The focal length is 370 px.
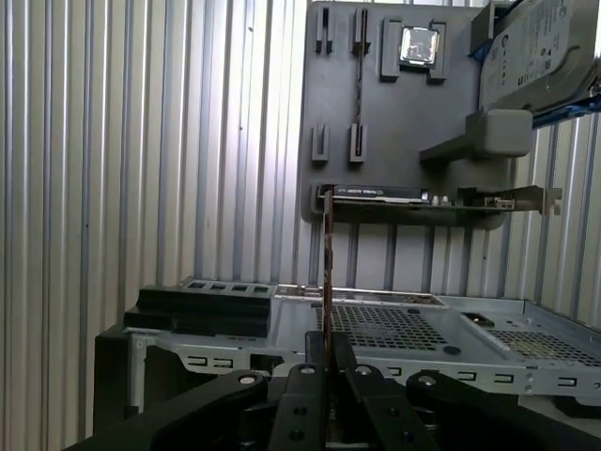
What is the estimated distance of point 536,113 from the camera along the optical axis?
276 millimetres

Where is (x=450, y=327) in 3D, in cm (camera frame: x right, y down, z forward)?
(11.2, 7.4, 27.8)

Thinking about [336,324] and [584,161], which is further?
[584,161]

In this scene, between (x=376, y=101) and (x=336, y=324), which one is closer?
(x=336, y=324)

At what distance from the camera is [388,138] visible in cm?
36.5

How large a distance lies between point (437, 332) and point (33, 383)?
1.350 feet

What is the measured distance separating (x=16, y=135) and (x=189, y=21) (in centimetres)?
21.0

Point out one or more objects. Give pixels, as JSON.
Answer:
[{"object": "ram", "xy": [326, 272]}]

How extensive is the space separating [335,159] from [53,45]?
0.304 metres

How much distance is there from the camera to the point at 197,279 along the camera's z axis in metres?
0.374

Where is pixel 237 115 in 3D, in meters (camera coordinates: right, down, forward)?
(-0.064, -0.114, 0.370)

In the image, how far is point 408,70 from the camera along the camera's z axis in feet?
1.184

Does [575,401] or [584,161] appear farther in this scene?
[584,161]

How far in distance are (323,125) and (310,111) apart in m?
0.022

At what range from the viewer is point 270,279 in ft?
1.251

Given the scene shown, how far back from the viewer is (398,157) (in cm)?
36.6

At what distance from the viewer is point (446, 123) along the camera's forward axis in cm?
36.4

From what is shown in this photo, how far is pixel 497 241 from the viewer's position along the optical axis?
1.258 ft
